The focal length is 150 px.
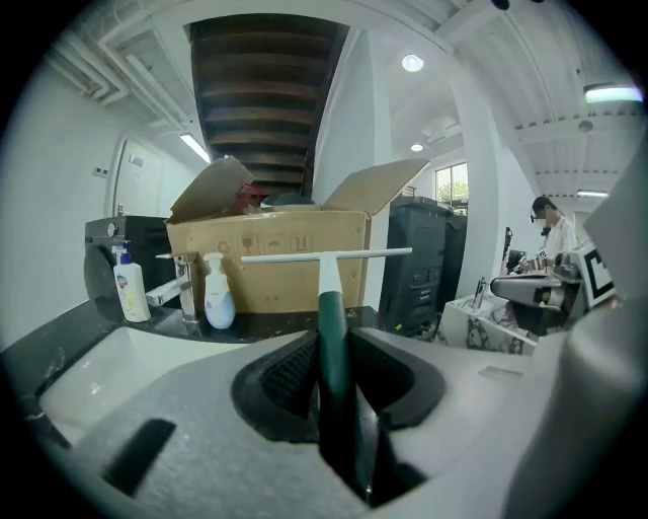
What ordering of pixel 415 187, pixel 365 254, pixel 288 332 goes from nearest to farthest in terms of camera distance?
pixel 365 254, pixel 288 332, pixel 415 187

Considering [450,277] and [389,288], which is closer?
[389,288]

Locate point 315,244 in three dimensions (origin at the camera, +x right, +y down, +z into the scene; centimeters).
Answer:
(-3.0, -2.9, 35.1)

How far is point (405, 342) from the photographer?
0.252ft

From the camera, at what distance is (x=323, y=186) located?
1.545 meters

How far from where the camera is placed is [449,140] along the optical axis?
145.53 inches

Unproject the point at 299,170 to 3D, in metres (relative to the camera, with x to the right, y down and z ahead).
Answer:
(-0.392, -1.159, 1.872)

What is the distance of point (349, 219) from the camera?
1.147ft

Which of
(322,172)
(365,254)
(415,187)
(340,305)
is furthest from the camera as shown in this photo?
(415,187)

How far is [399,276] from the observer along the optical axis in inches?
33.67

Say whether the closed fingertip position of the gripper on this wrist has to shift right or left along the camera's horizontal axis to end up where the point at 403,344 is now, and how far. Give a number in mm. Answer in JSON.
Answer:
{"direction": "right", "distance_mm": 34}

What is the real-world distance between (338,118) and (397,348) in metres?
1.614

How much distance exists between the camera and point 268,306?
15.03 inches

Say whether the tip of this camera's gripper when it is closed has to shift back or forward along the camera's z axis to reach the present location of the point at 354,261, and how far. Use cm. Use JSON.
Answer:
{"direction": "forward", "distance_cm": 27.9}

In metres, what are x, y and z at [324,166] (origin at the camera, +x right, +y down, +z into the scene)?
(-0.043, -0.983, 1.519)

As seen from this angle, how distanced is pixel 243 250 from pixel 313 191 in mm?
2064

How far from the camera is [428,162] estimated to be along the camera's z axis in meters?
0.348

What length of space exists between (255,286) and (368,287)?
0.507 meters

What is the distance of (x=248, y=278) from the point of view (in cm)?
34.5

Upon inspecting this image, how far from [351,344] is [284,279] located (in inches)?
11.55

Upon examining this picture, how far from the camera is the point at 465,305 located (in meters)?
0.584

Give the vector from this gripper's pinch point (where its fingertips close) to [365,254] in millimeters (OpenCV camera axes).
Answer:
(38, -56, 79)

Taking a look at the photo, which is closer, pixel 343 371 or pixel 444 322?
pixel 343 371

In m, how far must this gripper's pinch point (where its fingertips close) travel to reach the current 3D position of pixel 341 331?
0.006

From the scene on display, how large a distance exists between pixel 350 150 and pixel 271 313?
0.989m

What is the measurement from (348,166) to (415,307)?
1.007m

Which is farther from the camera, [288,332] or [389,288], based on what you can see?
[389,288]
